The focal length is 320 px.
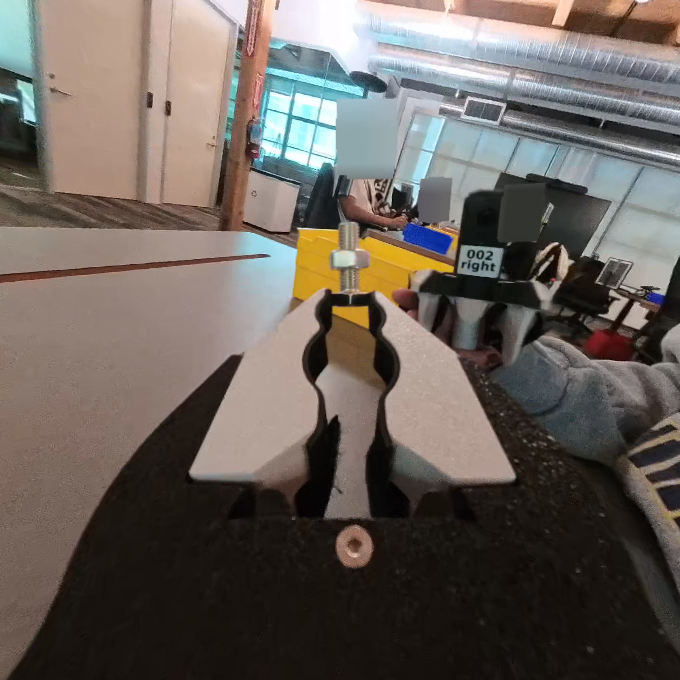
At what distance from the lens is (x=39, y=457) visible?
173mm

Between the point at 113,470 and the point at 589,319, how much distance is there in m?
6.155

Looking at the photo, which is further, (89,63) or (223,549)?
(89,63)

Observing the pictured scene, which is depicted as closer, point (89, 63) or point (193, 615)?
point (193, 615)

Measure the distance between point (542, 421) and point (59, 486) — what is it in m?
0.379

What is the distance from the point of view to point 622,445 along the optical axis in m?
0.302

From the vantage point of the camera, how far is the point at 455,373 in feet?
0.290

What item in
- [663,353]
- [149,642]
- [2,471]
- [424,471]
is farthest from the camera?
[663,353]

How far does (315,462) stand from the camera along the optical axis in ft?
0.246

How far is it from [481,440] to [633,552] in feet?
0.873

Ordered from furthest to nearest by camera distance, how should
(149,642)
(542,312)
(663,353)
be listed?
(663,353) → (542,312) → (149,642)

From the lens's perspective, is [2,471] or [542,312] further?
[542,312]

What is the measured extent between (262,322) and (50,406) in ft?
0.695

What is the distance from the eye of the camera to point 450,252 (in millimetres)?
1871

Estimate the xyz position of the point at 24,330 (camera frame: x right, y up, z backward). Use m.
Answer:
(-0.243, 0.009, -0.257)

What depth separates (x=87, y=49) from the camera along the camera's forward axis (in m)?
2.951

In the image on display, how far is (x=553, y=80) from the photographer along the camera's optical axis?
3853mm

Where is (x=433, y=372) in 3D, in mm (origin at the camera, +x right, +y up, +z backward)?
(27, -9, -89)

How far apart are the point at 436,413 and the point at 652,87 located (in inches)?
216.12

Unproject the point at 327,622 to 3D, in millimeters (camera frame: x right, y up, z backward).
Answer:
(-1, -37, -44)

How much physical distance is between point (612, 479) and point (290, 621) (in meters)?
0.381

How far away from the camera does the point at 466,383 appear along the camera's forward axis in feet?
0.278

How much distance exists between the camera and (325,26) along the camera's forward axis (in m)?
3.835
